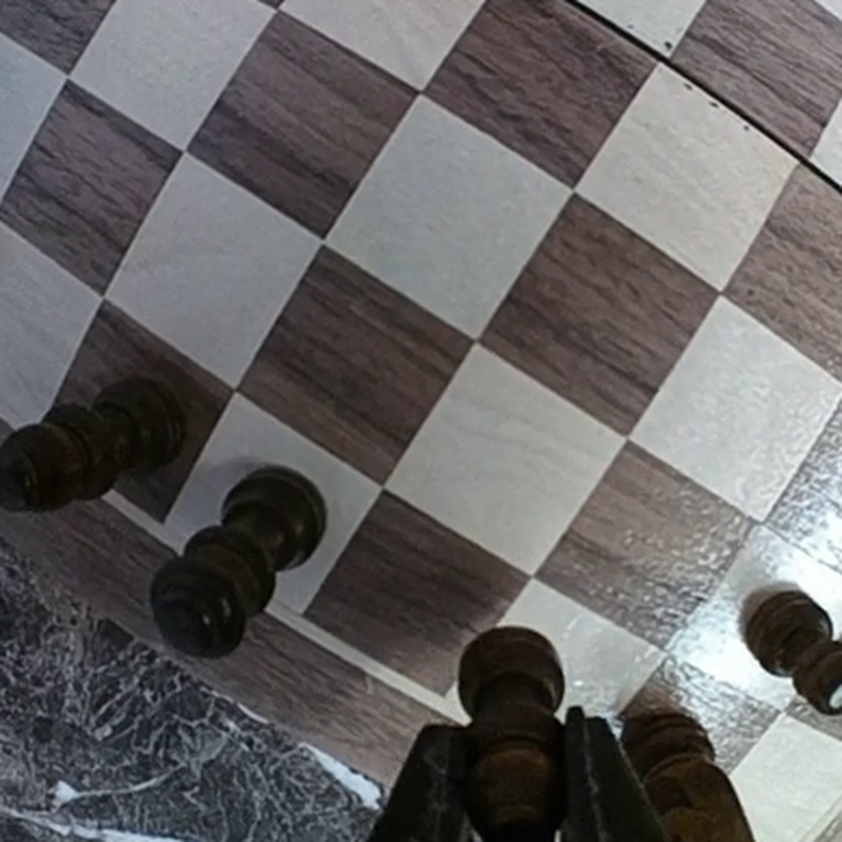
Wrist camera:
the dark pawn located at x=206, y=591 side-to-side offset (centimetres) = 4 to the left
